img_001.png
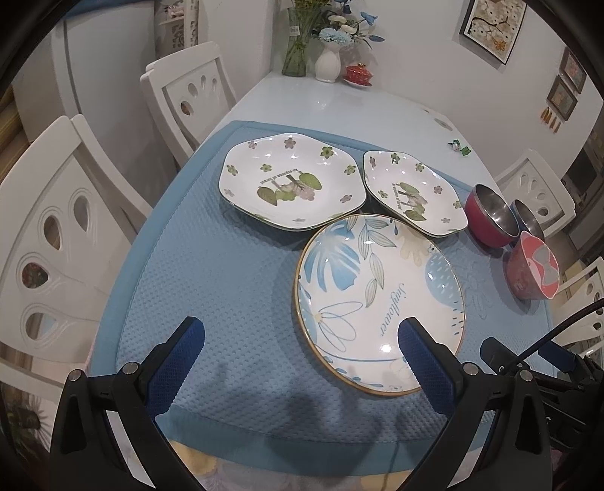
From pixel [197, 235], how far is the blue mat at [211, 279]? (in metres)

0.061 m

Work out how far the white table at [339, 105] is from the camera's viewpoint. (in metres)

0.536 m

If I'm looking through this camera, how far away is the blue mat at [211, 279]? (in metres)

0.225 m

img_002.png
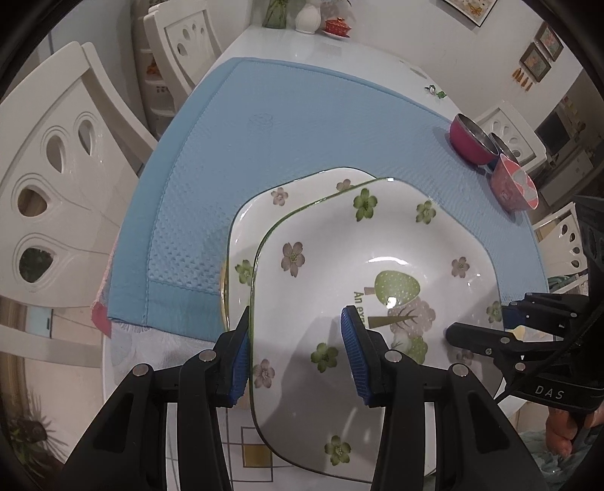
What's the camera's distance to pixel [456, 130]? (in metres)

0.328 m

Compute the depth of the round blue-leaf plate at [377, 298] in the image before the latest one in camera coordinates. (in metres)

0.233 m

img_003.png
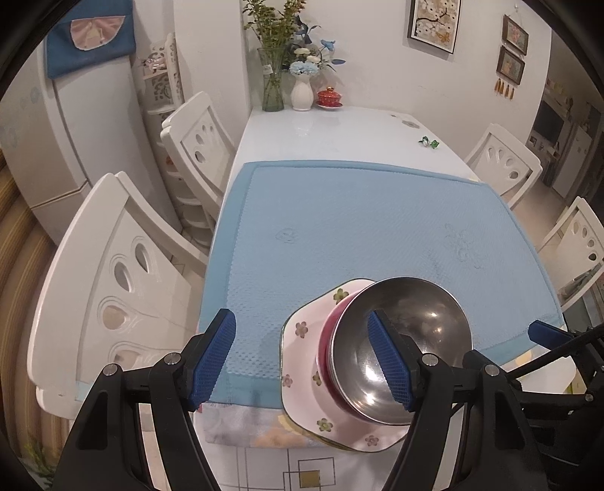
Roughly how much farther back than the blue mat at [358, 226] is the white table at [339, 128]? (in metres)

0.312 m

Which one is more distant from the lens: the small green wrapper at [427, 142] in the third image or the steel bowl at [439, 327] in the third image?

The small green wrapper

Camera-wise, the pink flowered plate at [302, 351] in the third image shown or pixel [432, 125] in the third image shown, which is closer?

The pink flowered plate at [302, 351] in the third image shown

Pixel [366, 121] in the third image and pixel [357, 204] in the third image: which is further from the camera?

Pixel [366, 121] in the third image

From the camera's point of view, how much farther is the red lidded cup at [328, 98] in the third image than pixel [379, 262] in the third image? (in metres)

0.449 m

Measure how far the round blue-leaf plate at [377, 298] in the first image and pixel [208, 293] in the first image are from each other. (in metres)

0.174 m

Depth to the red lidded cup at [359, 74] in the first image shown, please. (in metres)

0.634 m

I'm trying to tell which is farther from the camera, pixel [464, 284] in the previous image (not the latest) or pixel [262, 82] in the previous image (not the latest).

Pixel [262, 82] in the previous image (not the latest)

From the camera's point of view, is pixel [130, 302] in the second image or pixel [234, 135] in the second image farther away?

Pixel [234, 135] in the second image

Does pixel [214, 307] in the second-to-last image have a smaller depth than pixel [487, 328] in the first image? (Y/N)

Y

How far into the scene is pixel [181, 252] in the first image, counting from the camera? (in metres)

0.235 m

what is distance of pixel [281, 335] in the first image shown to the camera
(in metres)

0.206 m

